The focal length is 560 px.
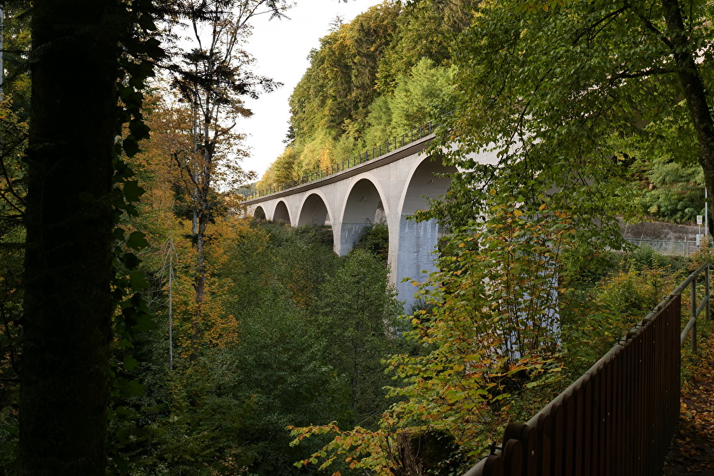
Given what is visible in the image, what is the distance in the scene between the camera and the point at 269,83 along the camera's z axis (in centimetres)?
317

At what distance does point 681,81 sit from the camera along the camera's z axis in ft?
29.5

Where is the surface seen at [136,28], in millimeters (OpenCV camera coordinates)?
(-849, -809, 2142)

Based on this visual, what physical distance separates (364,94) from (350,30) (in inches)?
258

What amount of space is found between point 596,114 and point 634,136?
129 inches

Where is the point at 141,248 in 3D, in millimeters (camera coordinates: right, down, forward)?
(-897, 41, 2341)

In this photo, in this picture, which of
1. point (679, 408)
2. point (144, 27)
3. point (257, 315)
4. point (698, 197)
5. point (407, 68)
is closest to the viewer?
point (144, 27)

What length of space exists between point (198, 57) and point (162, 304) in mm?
13511

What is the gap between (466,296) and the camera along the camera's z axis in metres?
5.22

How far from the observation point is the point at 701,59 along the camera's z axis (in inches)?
450

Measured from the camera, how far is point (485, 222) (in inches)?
236

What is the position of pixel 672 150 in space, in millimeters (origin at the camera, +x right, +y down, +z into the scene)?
(6544, -1811, 11303)

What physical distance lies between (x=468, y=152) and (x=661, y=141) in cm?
489

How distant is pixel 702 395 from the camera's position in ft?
19.7

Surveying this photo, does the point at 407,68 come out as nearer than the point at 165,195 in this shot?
No

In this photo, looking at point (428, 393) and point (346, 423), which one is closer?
point (428, 393)

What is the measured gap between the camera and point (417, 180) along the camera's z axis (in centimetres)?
2340

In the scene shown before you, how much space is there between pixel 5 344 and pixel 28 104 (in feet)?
2.77

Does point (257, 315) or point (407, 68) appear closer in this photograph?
point (257, 315)

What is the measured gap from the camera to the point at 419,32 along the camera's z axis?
30738 mm

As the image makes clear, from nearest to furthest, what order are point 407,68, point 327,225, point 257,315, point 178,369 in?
point 178,369 < point 257,315 < point 407,68 < point 327,225

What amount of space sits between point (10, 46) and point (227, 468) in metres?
11.1

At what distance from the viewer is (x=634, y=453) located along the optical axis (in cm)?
259
